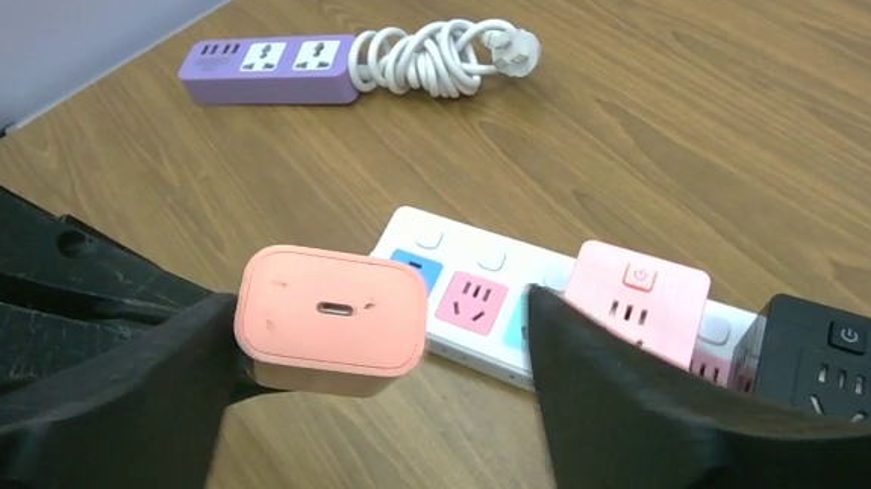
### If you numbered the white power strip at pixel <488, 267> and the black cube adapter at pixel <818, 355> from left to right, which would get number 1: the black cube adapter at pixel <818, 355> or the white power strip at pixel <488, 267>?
the white power strip

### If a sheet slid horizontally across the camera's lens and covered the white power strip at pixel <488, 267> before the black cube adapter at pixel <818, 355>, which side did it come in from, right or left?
left

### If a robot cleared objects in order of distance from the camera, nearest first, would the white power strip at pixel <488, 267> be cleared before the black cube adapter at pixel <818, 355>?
no

